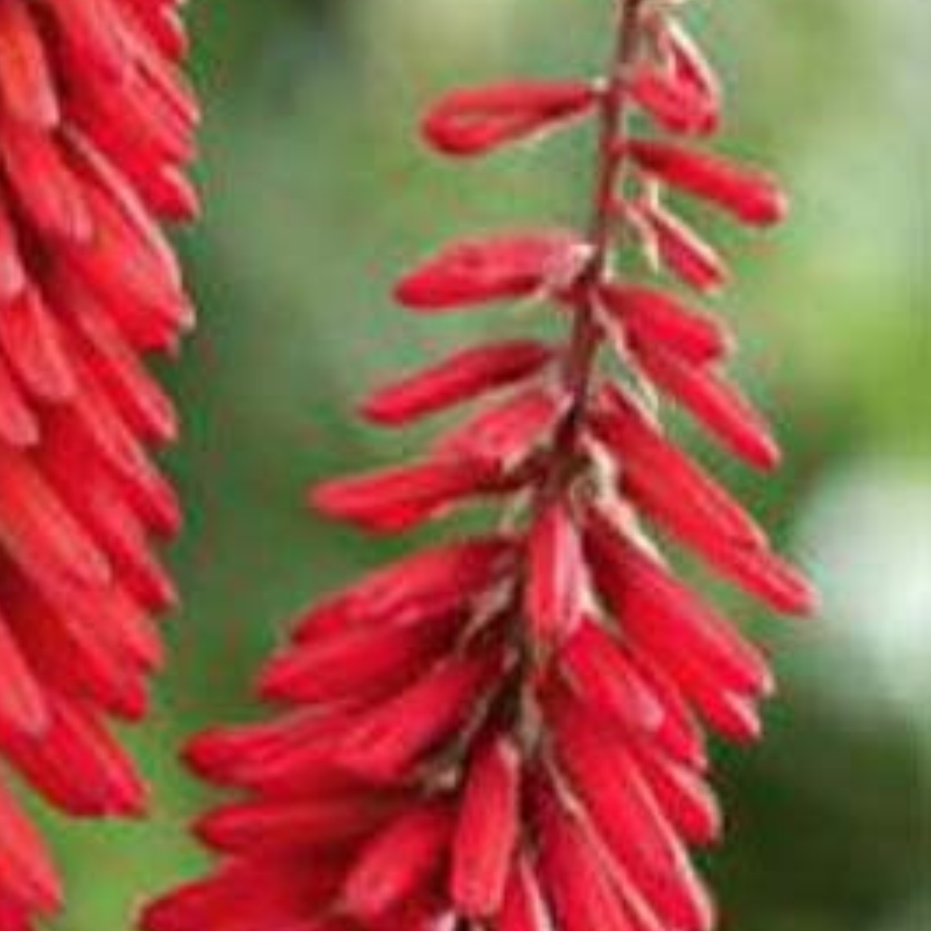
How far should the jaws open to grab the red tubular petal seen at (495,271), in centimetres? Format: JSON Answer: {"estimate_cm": 0.5}
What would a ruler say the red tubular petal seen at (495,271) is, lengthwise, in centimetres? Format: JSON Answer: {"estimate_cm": 1.6}
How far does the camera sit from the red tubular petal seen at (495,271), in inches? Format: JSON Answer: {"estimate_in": 26.1}
